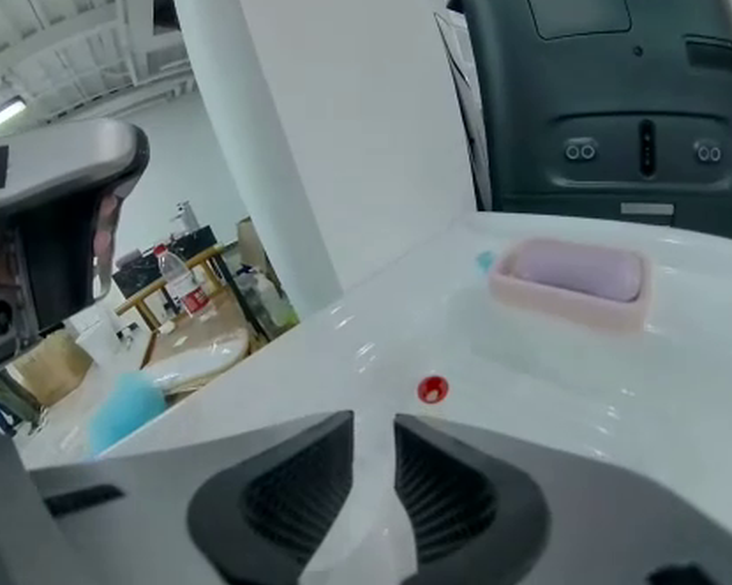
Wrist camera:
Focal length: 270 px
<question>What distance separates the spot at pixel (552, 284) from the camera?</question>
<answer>About 16.5 cm from the camera.</answer>
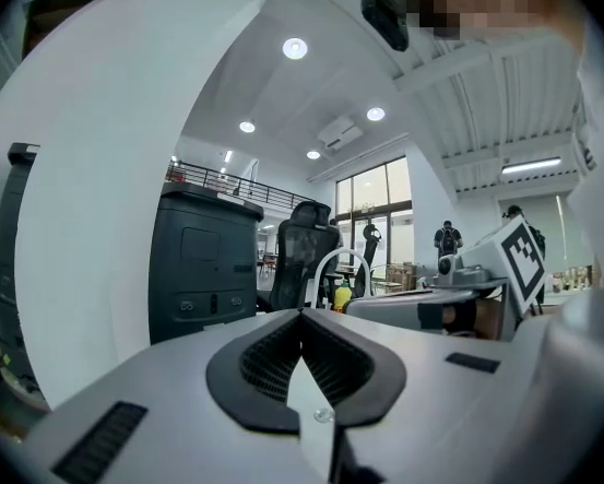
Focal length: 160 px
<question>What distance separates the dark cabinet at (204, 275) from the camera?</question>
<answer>About 61.3 cm from the camera.</answer>
